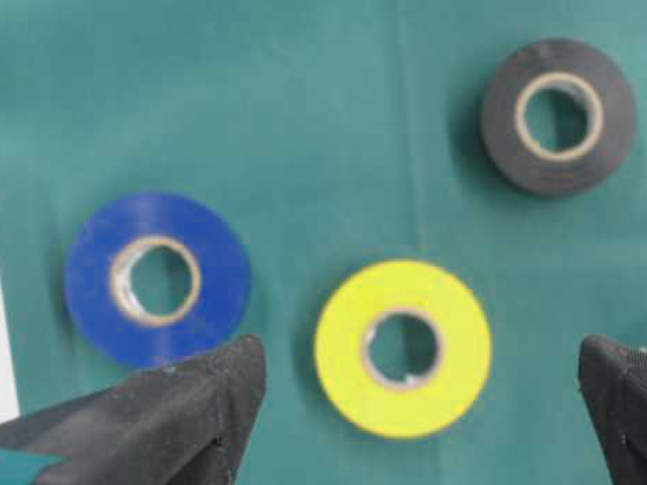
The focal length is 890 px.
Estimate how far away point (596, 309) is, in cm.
40.4
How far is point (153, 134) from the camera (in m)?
0.394
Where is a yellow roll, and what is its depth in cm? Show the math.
Pixel: (390, 409)
Edge pixels: (402, 260), (402, 437)
Size in the image = 437 - 260 = 177 px
True size: about 7.7 cm
Depth = focal length * true size / size in the image = 890 * 7.7 / 177 = 38.7 cm
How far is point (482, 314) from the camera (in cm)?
38.4
